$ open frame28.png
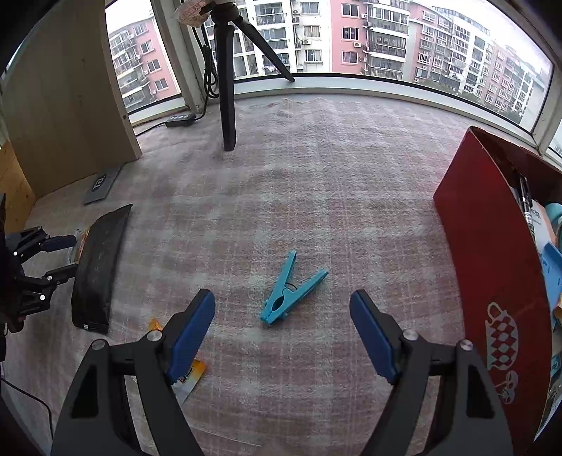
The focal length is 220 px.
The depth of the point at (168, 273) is 166 millimeters.
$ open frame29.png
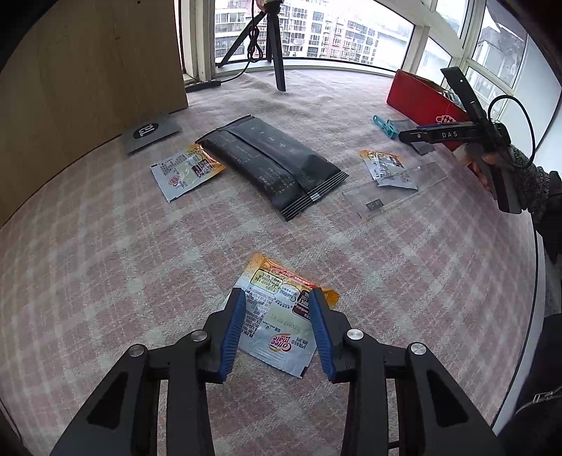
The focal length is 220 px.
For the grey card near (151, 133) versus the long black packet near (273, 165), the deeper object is the grey card.
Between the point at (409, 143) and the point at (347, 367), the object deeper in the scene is the point at (409, 143).
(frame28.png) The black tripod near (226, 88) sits 196 millimeters from the camera.
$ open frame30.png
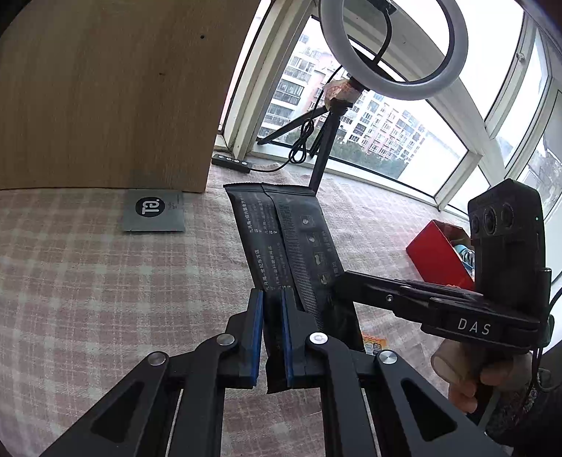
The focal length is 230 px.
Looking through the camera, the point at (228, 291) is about 211 millimeters away.
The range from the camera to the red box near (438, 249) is 349 millimeters.
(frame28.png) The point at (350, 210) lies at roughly 180 millimeters from the camera.
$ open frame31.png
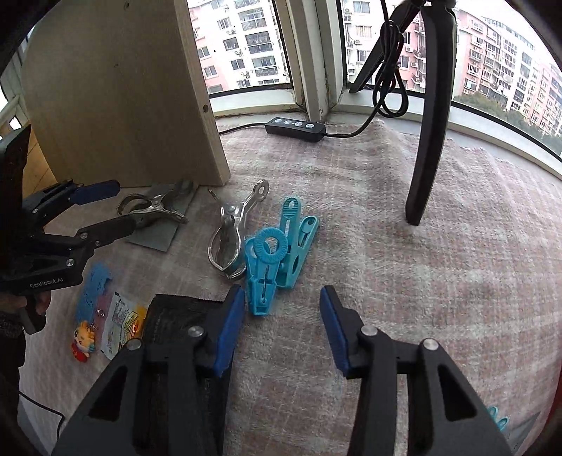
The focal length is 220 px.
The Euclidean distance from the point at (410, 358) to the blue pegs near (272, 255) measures 89 millimeters.
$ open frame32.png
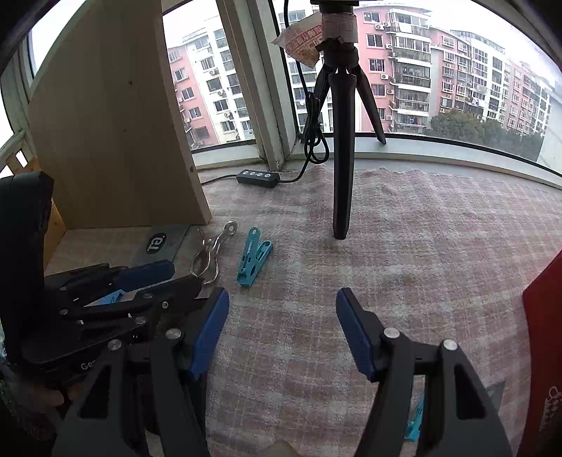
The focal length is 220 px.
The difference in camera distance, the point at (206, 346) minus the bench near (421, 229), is -127 millimeters.
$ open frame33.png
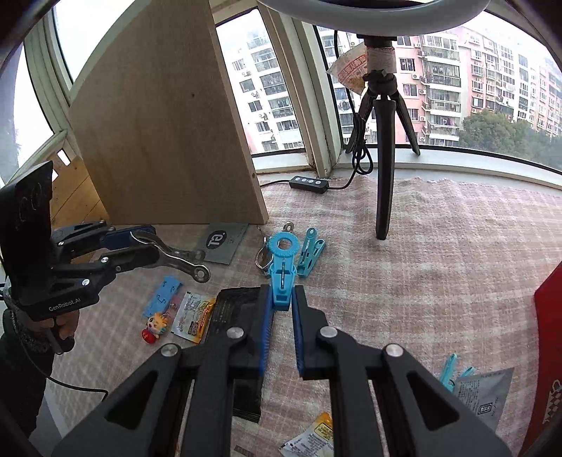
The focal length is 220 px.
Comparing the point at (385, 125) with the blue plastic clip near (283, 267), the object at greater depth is the point at (385, 125).
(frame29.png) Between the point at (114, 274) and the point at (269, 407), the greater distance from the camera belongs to the point at (114, 274).
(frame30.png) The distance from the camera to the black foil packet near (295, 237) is 151 millimeters.
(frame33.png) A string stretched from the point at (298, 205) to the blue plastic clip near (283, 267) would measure 208 millimeters.
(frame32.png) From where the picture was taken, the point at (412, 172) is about 259 millimeters away.
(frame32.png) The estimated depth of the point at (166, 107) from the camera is 175 millimeters.
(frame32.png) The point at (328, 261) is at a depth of 201 millimeters.
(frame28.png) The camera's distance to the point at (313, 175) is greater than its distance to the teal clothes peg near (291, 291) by 56 millimeters.
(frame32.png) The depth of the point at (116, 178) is 246 millimeters.
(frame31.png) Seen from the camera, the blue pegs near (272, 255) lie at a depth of 123 millimeters.
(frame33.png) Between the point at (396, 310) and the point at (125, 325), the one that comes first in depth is the point at (396, 310).
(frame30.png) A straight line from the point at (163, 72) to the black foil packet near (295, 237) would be 234 millimeters long.
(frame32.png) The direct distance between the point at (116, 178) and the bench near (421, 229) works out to 411 millimeters.
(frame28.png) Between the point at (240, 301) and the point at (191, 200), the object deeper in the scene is the point at (191, 200).
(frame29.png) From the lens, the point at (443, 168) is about 243 millimeters away.
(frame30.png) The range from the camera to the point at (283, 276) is 134 millimeters.
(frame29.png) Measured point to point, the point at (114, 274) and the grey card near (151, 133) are 186 millimeters apart.
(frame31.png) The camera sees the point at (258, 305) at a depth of 120 millimeters.
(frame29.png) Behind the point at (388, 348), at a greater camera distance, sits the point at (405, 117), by 262 millimeters.
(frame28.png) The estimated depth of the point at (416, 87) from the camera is 283 millimeters.
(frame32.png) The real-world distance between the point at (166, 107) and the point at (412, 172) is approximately 322 millimeters.
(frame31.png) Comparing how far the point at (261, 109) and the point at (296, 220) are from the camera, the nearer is the point at (296, 220).
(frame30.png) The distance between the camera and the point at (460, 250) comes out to 404 millimeters.
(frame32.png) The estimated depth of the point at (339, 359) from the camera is 141 millimeters.
